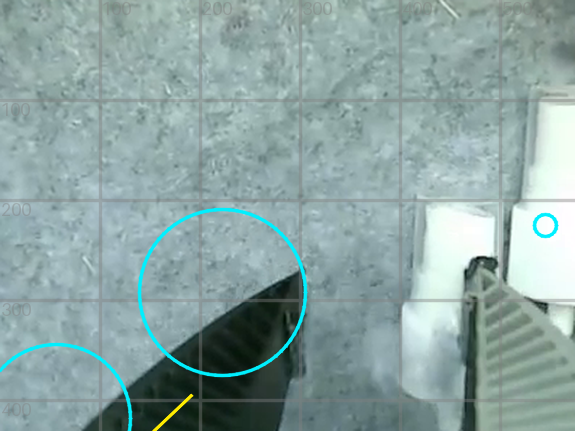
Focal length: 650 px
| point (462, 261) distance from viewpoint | 13 cm |
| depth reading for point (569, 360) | 10 cm |
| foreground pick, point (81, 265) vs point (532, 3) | Point (532, 3) |
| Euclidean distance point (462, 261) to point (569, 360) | 4 cm |
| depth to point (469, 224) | 13 cm |
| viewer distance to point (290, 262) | 15 cm |
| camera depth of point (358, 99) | 14 cm |
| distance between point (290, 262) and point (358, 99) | 4 cm |
